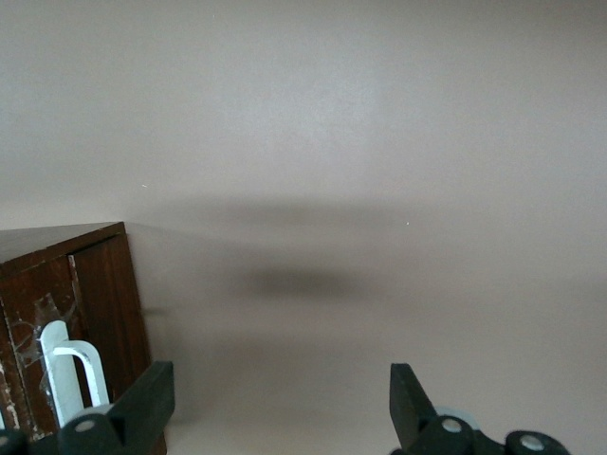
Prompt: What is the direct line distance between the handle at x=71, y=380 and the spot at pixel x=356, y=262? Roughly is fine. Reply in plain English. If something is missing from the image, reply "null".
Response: About 0.33 m apart.

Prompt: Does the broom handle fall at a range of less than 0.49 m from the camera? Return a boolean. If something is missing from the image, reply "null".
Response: null

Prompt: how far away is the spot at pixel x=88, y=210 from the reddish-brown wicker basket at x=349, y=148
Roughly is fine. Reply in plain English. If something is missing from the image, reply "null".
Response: null

